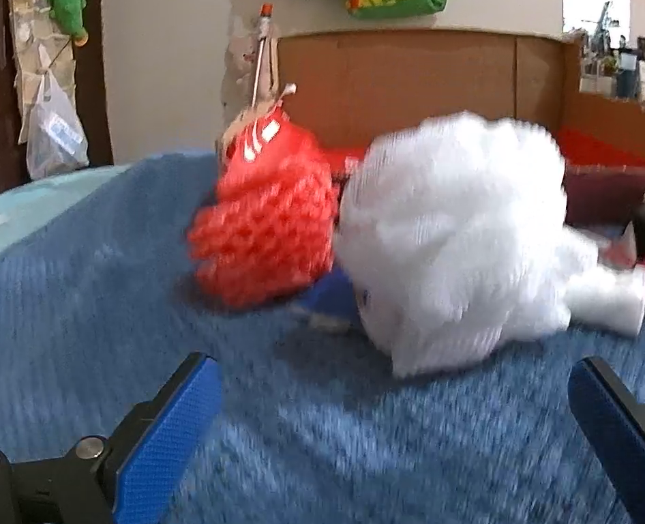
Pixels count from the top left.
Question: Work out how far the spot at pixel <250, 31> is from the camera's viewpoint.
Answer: The distance from the camera to the spot at pixel <250, 31> is 50.2 inches.

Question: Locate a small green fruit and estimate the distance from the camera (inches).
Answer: I can't tell, because I don't see any small green fruit.

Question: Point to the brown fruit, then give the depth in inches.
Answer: I'd need a view that shows the brown fruit, and this one doesn't.

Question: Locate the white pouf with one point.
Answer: <452, 240>

